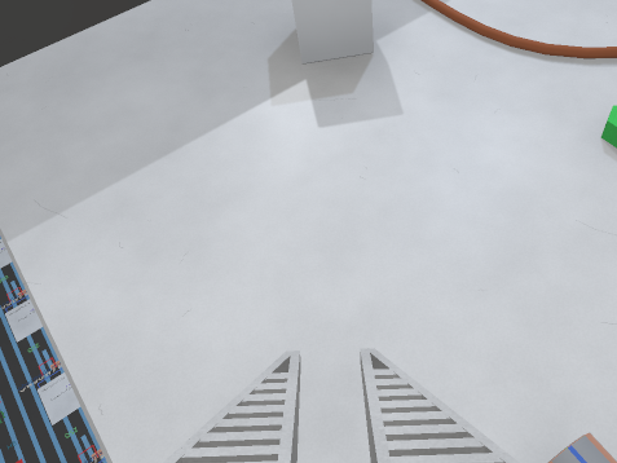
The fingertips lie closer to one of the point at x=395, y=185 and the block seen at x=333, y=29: the point at x=395, y=185.
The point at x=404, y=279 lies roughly 2.2in from the fingertips.
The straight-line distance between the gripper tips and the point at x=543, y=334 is 3.2in.
